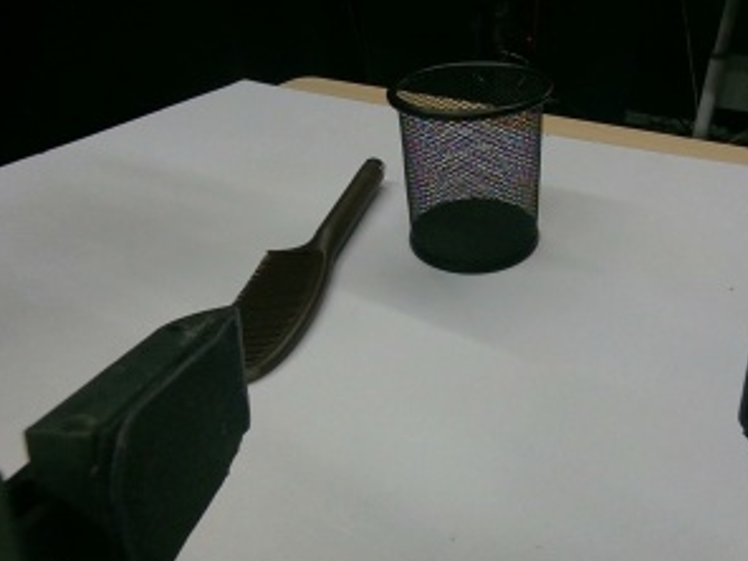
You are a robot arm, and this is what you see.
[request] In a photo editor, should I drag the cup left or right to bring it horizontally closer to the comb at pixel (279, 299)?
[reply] left
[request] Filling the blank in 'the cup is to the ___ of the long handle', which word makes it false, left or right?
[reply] left
